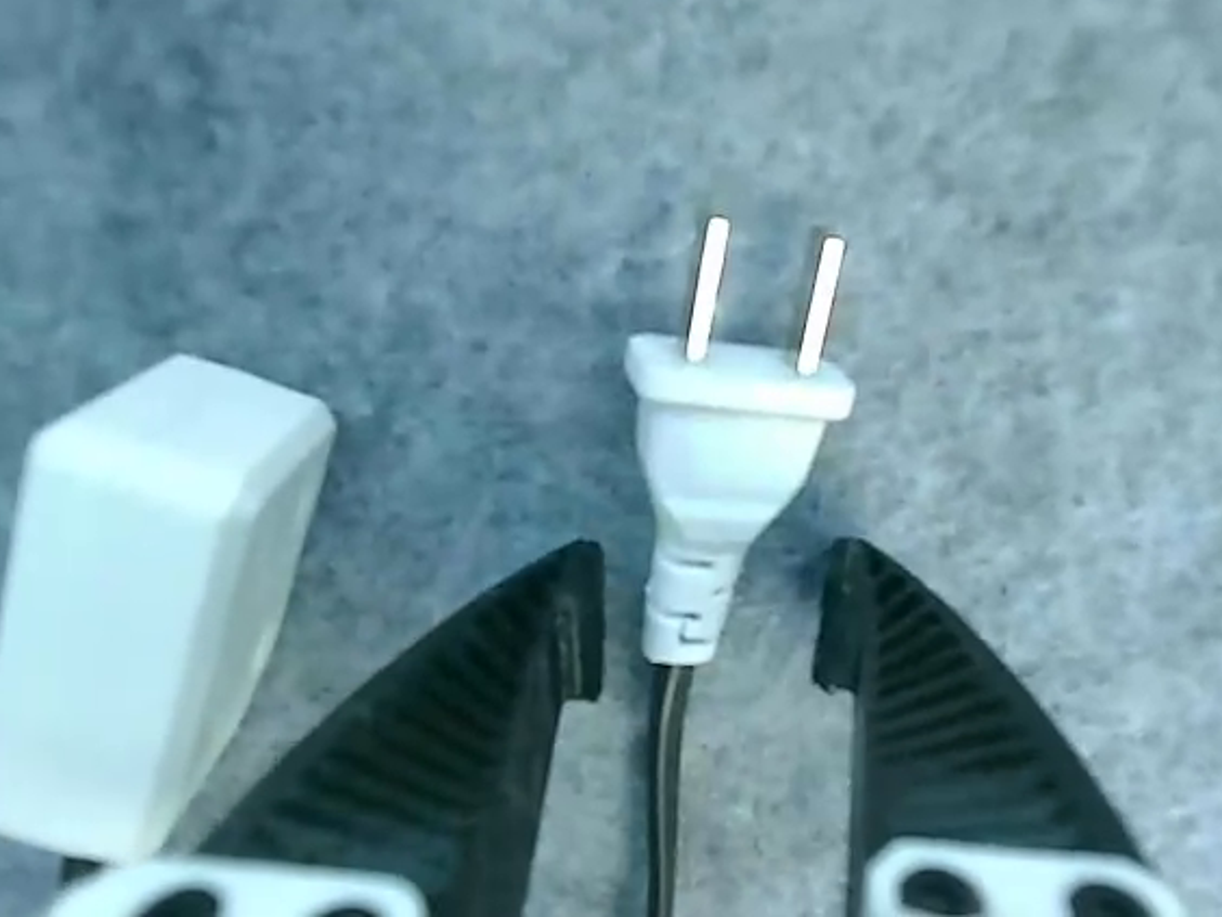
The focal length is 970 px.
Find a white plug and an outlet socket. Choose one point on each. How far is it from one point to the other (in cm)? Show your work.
White plug: pixel (739, 443), depth ≈ 10.2 cm
Outlet socket: pixel (150, 614), depth ≈ 9.1 cm
Difference across the image ≈ 5.8 cm
Depth difference = 10.2 − 9.1 = 1.1 cm
Distance = √(difference across the image² + depth difference²) = √(5.8² + 1.1²) = 5.9 cm
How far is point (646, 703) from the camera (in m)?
0.124
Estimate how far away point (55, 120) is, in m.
0.107
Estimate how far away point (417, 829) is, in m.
0.081
